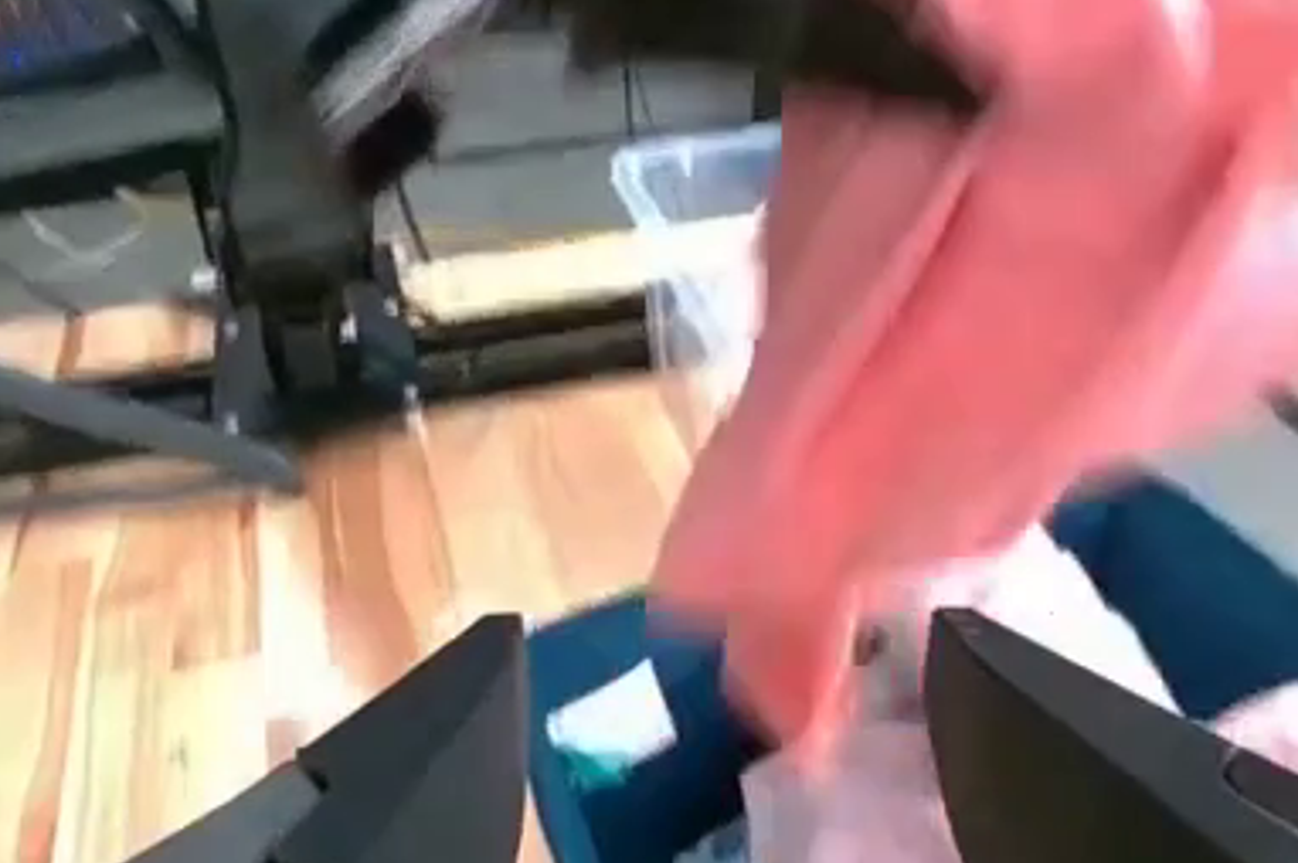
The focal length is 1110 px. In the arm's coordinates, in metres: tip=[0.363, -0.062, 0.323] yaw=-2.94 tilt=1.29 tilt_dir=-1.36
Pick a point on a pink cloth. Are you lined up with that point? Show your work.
Pink cloth: at (1027, 259)
Going straight down, the gripper lands: below the image
Offset right in the image ≈ 0.062 m
Offset up in the image ≈ 0.114 m
Image right, in the arm's axes = (cos(yaw), sin(yaw)) = (cos(-2.94), sin(-2.94)) = (-0.980, -0.200)
Image up, in the arm's axes = (-sin(yaw), cos(yaw)) = (0.200, -0.980)
Move = offset right · image right + offset up · image up = 0.062 · (-0.980, -0.200) + 0.114 · (0.200, -0.980) = (-0.038, -0.124) m
New position = tip + move = (0.363, -0.062) + (-0.038, -0.124) = (0.325, -0.186) m
Distance to move = √((-0.038)² + (-0.124)²) = 0.130 m
Lined up (within 0.02 m)? 0.130 ≥ 0.02, so no
